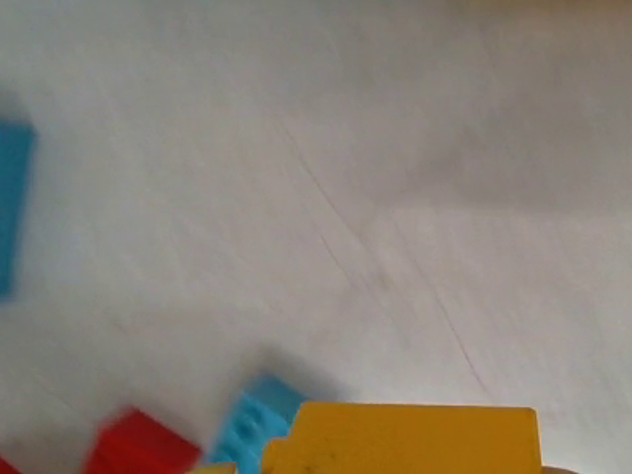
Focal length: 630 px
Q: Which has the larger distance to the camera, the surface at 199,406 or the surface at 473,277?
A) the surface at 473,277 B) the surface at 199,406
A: B)
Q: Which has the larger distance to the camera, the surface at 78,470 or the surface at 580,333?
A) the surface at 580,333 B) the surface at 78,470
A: B)
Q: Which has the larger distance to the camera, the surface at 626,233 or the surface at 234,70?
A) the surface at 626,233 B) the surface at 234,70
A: B)
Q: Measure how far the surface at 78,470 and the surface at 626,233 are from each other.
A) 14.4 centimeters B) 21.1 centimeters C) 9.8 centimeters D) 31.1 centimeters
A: B)
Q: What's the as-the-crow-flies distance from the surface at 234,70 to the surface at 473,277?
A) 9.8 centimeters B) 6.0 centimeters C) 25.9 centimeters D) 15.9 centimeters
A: A)
